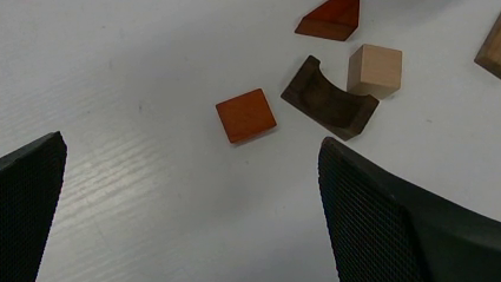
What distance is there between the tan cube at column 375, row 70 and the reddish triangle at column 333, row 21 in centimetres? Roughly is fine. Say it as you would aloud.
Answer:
five centimetres
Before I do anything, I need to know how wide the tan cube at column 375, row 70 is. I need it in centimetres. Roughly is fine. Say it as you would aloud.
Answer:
four centimetres
